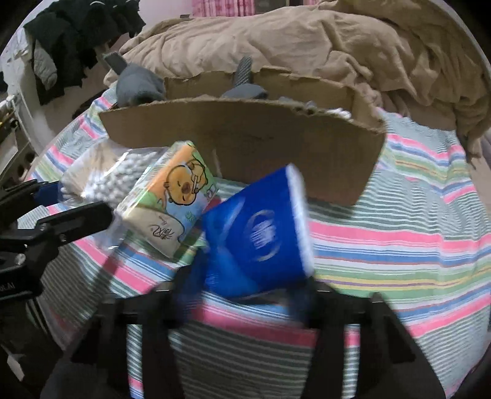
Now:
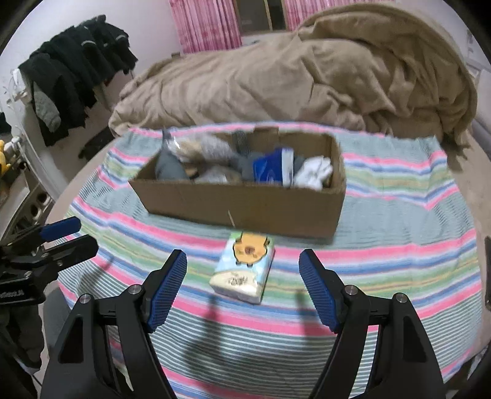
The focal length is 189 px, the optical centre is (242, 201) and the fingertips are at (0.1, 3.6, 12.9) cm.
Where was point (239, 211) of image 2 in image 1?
[229, 149]
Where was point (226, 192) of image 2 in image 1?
[214, 116]
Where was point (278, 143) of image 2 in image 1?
[289, 87]
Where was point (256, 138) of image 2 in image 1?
[262, 79]
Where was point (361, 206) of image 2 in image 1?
[382, 180]
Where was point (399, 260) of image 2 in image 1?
[425, 252]
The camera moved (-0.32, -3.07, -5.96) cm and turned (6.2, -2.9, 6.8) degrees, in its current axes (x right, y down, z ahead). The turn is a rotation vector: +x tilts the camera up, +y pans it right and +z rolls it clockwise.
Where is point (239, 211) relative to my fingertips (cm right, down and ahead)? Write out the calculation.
Match in image 1: (229, 149)
Lens distortion: small
With the camera's turn undone = (229, 149) rotated by (-6.2, 2.9, -6.8) degrees = (234, 172)
Disparity in y = 172 - 211 = -39 px
Pixels from centre = 172 - 201 = -29 px
Depth = (focal length * move down - pixels from centre * move ahead) / disparity = (189 * (-3.07) - (-29) * (-5.96)) / (-39) = (-580.23 - 172.84) / (-39) = -753.07 / (-39) = 19.3 cm
Right of the camera = (x - centre x) * depth / focal length = (239 - 242) * 19.3 / 189 = -0.3 cm
Down from the camera = (y - centre y) * depth / focal length = (211 - 201) * 19.3 / 189 = 1.0 cm
Offset = (right, down, depth) - fingertips = (-0.3, 1.0, 19.3) - (0.1, 3.6, 12.9) = (-0.4, -2.6, 6.4) cm
Between the fingers? no
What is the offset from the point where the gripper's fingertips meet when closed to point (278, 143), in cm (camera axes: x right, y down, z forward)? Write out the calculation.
Match in image 1: (289, 87)
Lens distortion: too large to triangulate
Depth ~ 25.0 cm
Right of the camera ~ 5.0 cm
Down from the camera ~ -8.0 cm
Offset = (right, down, depth) - fingertips = (5.0, -8.0, 25.0) - (0.1, 3.6, 12.9) = (4.9, -11.6, 12.1) cm
Between the fingers? no
